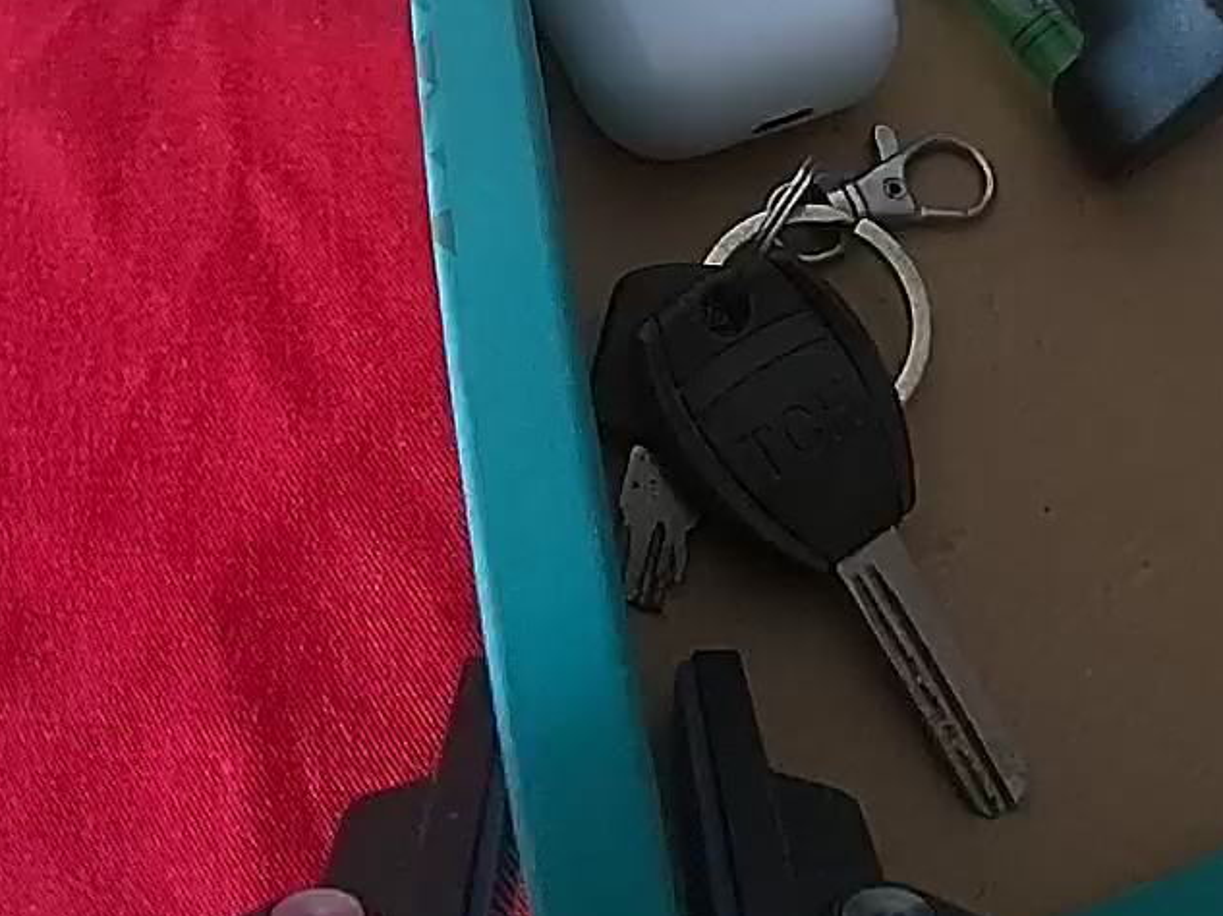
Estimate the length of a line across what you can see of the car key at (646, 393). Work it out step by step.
Physical span ≈ 4.2 cm
Edge pixels: (636, 609), (652, 265)
Apparent span = √((652 − 636)² + (609 − 265)²) = 344 px
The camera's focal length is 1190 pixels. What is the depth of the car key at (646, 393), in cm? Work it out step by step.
Depth = focal length × physical span ÷ apparent span = 1190 × 4.2 ÷ 344 = 14.5 cm
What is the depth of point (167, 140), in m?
0.155
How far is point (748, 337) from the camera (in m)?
0.141
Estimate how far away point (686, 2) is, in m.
0.146
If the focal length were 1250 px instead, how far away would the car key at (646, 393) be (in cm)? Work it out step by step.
Depth = focal length × physical span ÷ apparent span = 1250 × 4.2 ÷ 344 = 15.3 cm
